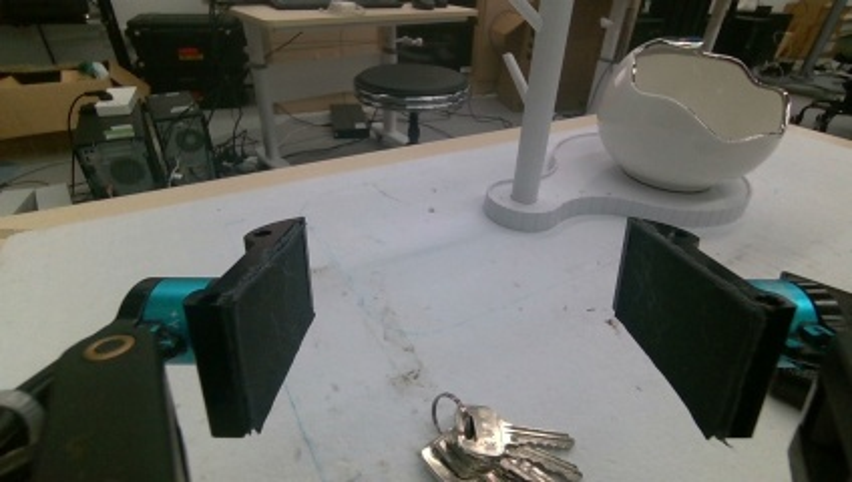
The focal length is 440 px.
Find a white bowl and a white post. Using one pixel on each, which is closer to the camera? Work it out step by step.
White bowl: pixel (694, 119), depth ≈ 29.7 cm
White post: pixel (551, 37), depth ≈ 26.2 cm
Depths: 26.2 < 29.7
Answer: white post
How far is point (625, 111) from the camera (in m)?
0.33
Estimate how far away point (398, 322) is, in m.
0.23
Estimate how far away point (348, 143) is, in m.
2.03
